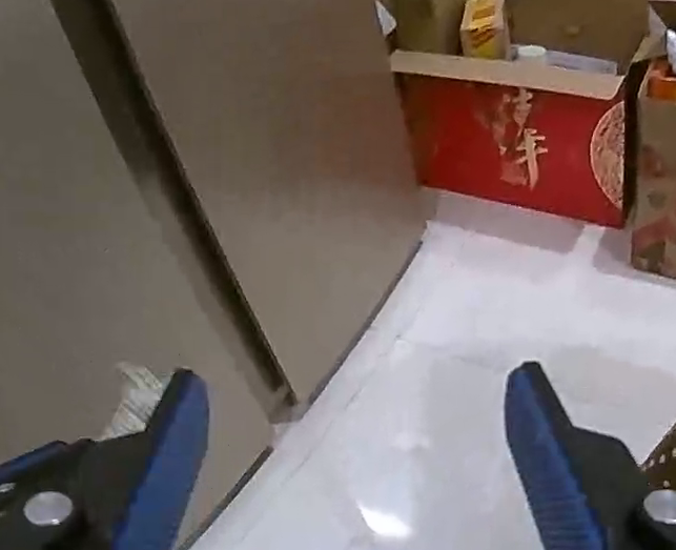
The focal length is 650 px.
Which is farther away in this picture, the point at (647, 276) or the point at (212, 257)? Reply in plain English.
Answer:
I think the point at (647, 276).
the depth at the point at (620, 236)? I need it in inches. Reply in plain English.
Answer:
Roughly 44.8in from the viewpoint.
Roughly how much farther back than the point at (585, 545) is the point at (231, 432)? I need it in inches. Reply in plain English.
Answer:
33.0in, approximately.
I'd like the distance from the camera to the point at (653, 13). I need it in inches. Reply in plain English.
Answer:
Roughly 37.6in.
